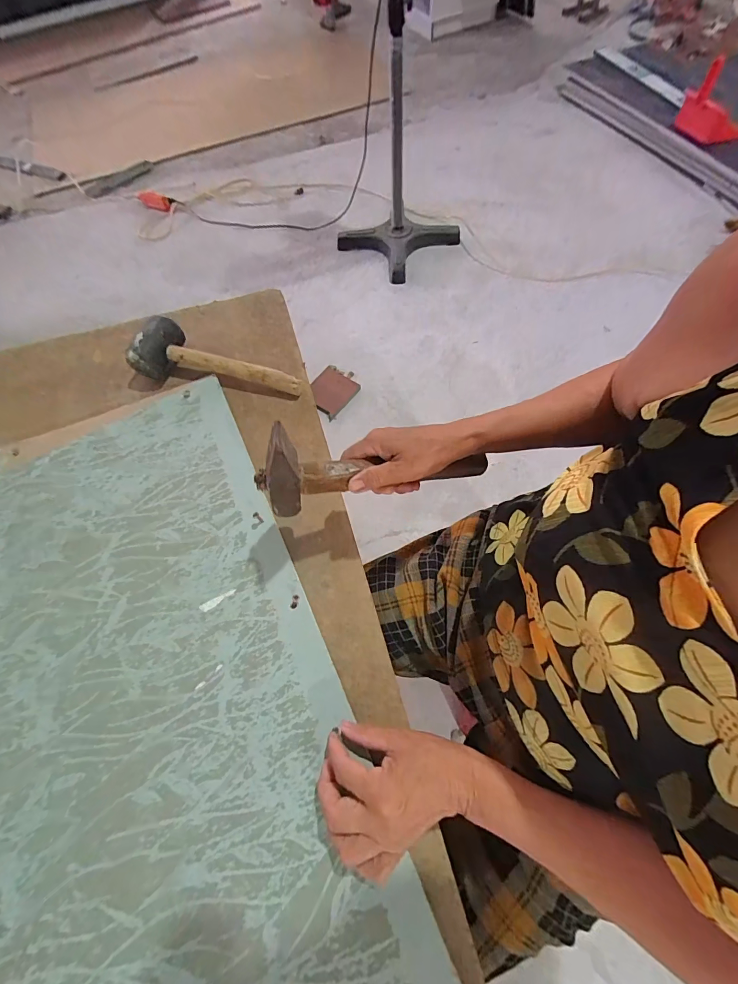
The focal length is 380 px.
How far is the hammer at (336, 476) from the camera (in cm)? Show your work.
Edges: (269, 438), (485, 472)
Real span across the view ≈ 22.9 cm
Span in the image = √((485 - 269)² + (472 - 438)²) = 219 px
Depth = focal length · real span / span in the image = 380 · 22.9 / 219 = 39.7 cm
